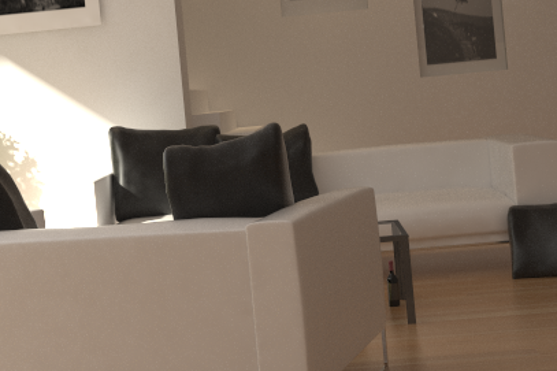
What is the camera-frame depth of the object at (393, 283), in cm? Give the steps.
Edges: (392, 260), (395, 306)
Actual size across the view ≈ 24.2 cm
Size in pixels = sqrt((395 - 392)^2 + (306 - 260)^2) = 46 px
Focal length ≈ 1210 px
Distance from the camera = focal length * actual size / size in pixels = 1210 * 24.2 / 46 = 636.6 cm
